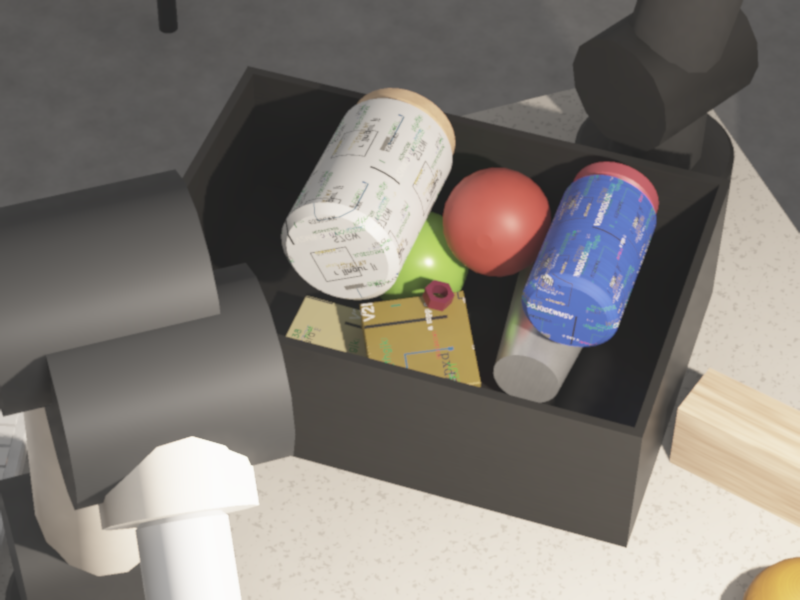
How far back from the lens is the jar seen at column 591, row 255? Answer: 5.2 feet.
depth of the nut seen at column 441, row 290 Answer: 5.4 feet.
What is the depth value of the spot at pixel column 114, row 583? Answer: 4.7 feet.
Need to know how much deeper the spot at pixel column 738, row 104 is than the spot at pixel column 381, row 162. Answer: 5.2 feet.
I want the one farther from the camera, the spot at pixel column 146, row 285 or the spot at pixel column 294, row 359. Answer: The spot at pixel column 294, row 359.
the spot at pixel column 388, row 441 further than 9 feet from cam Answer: No.
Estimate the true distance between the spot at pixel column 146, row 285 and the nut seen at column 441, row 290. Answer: 1.7 feet.
